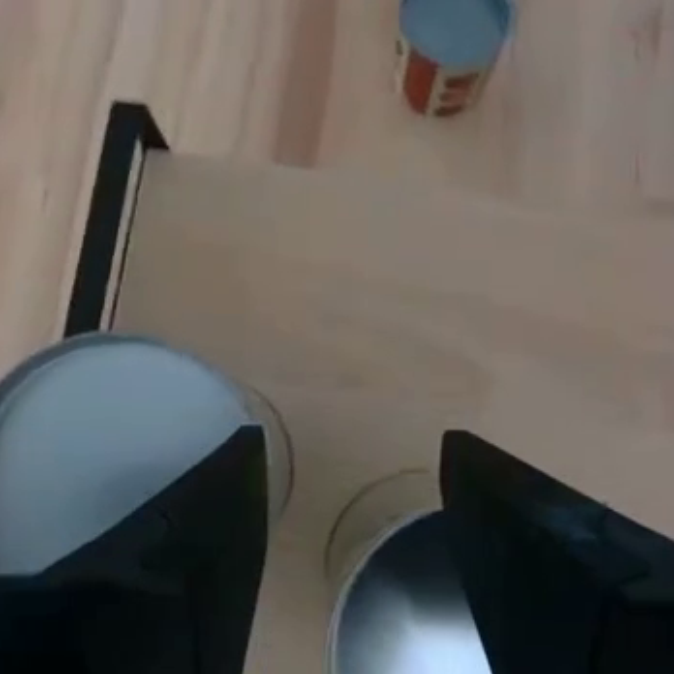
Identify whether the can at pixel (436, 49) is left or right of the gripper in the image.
Right
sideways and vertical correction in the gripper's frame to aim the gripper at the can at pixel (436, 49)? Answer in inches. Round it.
Right: 2 inches, up: 4 inches
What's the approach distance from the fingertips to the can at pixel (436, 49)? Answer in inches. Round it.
11 inches
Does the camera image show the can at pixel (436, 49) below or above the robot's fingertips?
Above
